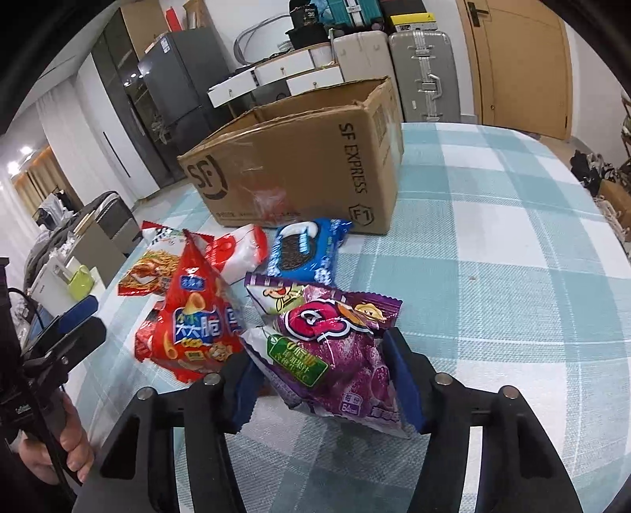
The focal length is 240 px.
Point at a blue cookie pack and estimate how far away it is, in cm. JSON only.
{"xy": [304, 247], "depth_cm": 19.1}
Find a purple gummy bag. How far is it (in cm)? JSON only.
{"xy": [339, 355], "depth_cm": 9.5}
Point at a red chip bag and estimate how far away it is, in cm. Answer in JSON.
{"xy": [197, 320], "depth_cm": 13.1}
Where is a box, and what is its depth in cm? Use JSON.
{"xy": [308, 166], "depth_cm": 18.3}
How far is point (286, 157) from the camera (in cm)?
18.3
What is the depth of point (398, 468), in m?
0.098
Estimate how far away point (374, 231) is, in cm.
21.5
